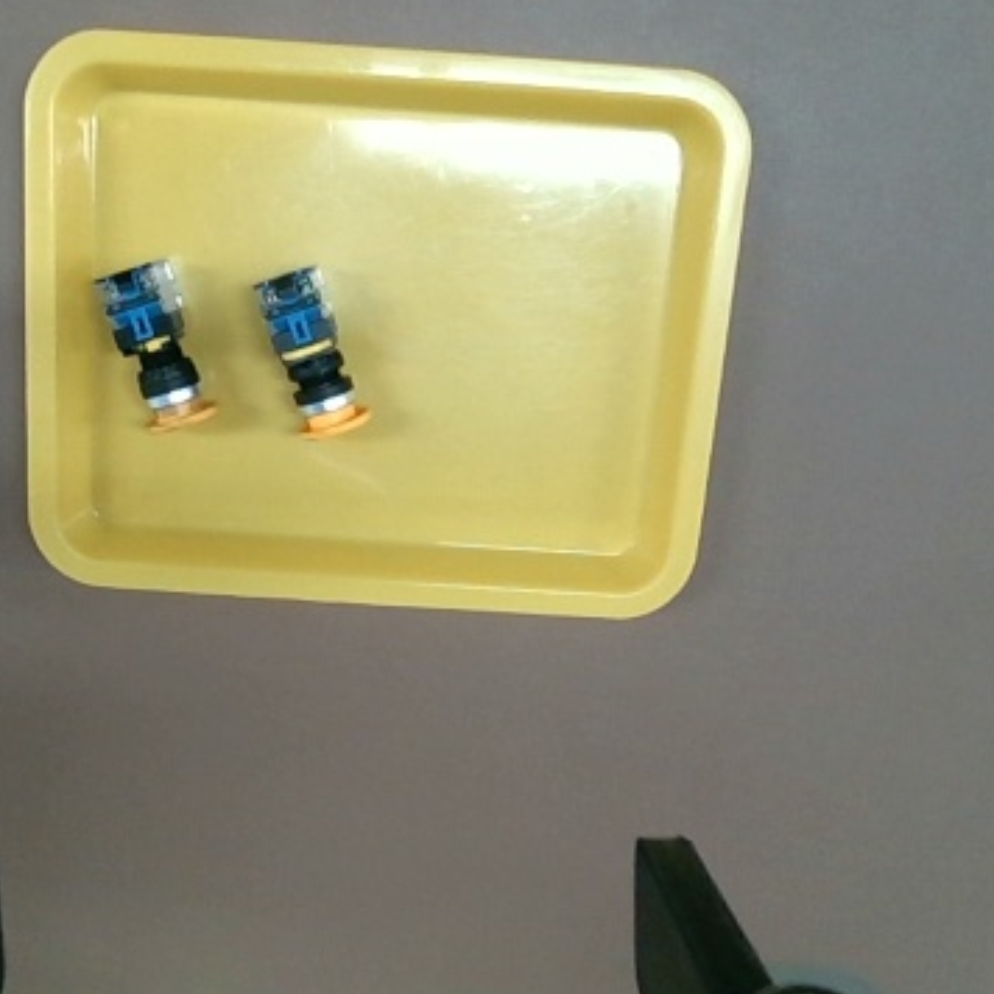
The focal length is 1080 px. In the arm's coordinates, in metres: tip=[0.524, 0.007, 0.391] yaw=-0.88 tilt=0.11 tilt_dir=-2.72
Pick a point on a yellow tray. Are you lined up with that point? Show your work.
Yellow tray: at (523, 224)
Going straight down, the gripper lands at: (382, 410)
Error right in the picture ~ 0.070 m
Error up in the picture ~ 0.090 m
Picture right, in the arm's axes = (cos(yaw), sin(yaw)) = (cos(-0.88), sin(-0.88)) = (0.637, -0.771)
Picture up, in the arm's axes = (-sin(yaw), cos(yaw)) = (0.771, 0.637)
Move = error right * picture right + error up * picture up = 0.070 * (0.637, -0.771) + 0.090 * (0.771, 0.637) = (0.114, 0.003) m
Target = tip + move = (0.524, 0.007) + (0.114, 0.003) = (0.638, 0.010) m
Length of the move = sqrt(0.114**2 + 0.003**2) = 0.114 m
Lined up (within 0.02 m)? 0.114 >= 0.02, so no
